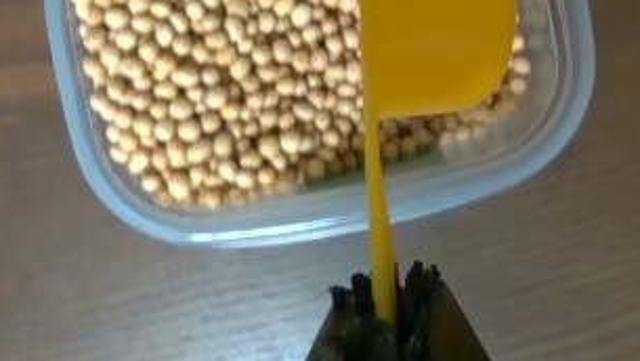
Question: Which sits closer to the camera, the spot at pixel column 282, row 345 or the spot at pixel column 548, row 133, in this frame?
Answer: the spot at pixel column 548, row 133

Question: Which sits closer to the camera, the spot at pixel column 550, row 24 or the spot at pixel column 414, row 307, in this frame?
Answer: the spot at pixel column 414, row 307

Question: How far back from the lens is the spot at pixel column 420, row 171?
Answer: 8.3 inches

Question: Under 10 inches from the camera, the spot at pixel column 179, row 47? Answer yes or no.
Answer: yes

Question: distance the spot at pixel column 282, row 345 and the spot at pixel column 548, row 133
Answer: 5.8 inches

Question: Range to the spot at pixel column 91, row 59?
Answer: 8.2 inches

